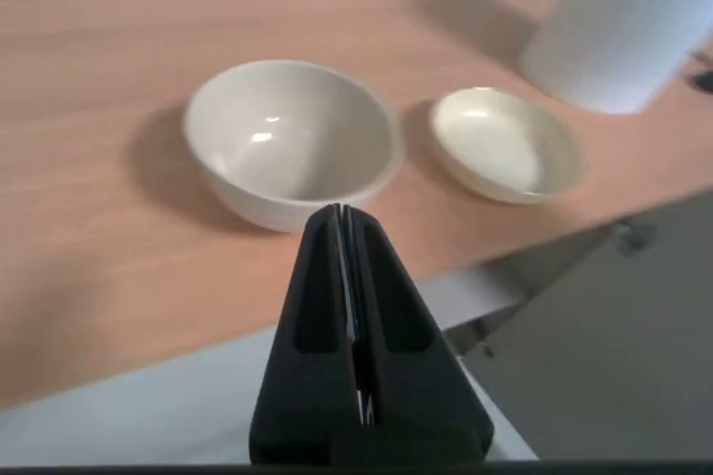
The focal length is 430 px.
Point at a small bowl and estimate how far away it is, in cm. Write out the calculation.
Pixel: (506, 147)
Edge pixels: (430, 122), (583, 173)
Size in the image = √((583 − 430)² + (173 − 122)²) = 161 px
Real size ≈ 14.2 cm
Depth = focal length × real size / size in the image = 430 × 14.2 / 161 = 37.9 cm
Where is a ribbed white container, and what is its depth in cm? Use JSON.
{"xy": [609, 48], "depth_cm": 44.7}
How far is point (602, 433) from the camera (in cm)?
74.2
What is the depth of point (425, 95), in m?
0.459
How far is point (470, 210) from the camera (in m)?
0.366
